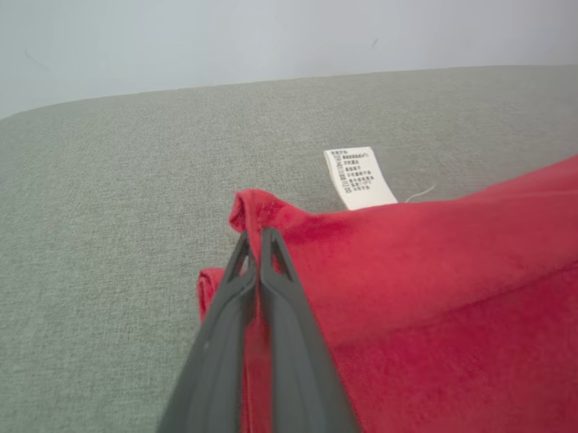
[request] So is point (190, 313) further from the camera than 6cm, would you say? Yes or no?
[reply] yes
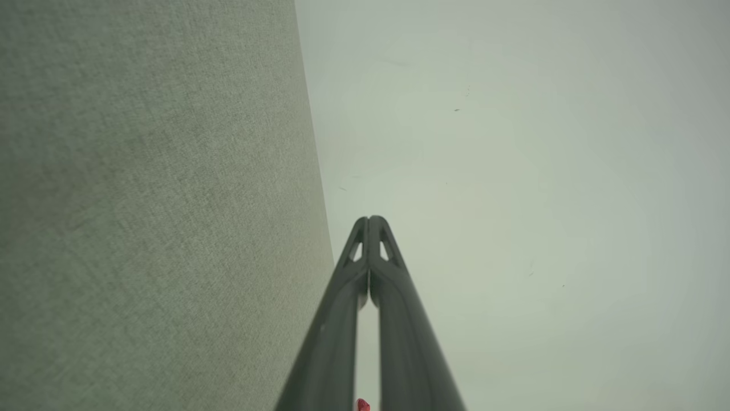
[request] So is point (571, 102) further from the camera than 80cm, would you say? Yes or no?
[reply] no
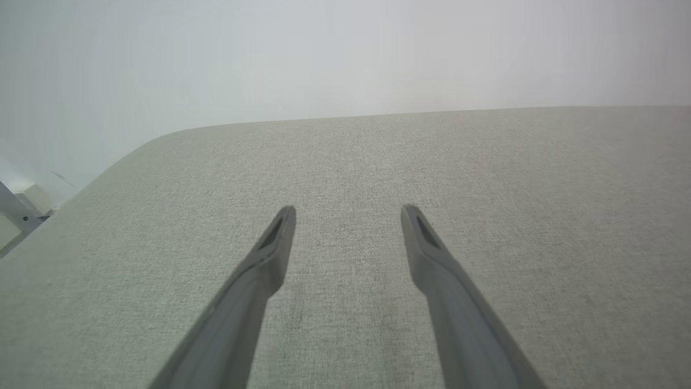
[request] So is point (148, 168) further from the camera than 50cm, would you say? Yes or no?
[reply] no
